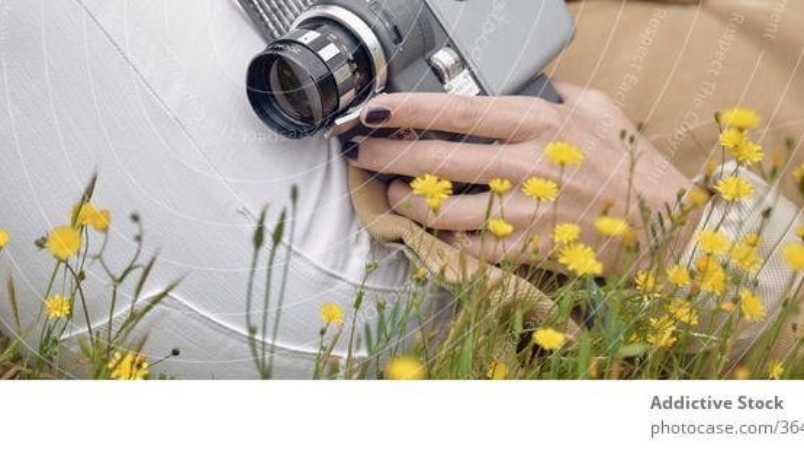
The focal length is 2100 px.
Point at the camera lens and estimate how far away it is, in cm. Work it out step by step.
Pixel: (315, 71)
Edges: (259, 115), (370, 29)
Size in the image = sqrt((370 - 259)^2 + (115 - 29)^2) = 140 px
Actual size: about 6.2 cm
Depth = focal length * actual size / size in the image = 2100 * 6.2 / 140 = 93.0 cm
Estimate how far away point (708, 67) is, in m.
1.042
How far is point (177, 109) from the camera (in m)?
0.919
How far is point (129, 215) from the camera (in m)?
0.930
